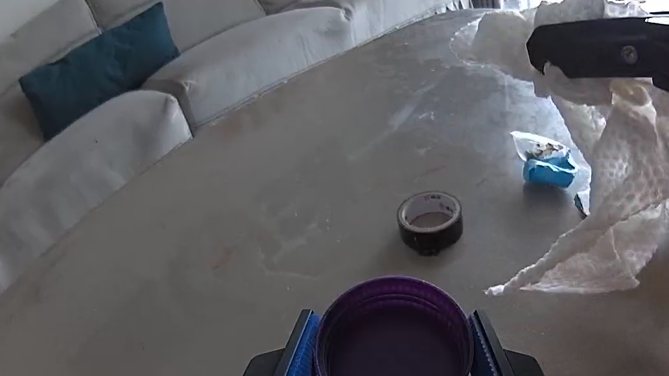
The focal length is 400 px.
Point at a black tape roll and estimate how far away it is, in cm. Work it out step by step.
Position in the image: (431, 225)
Opposite edges: (398, 226), (462, 221)
Span in pixels = √((462 − 398)² + (226 − 221)²) = 64 px
Real span ≈ 4.6 cm
Distance from the camera = focal length × real span ÷ span in pixels = 400 × 4.6 ÷ 64 = 28.7 cm
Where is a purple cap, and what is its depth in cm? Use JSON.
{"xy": [392, 358], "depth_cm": 11.2}
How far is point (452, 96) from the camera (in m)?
0.48
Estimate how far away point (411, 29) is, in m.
0.77
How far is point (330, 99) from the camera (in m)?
0.54
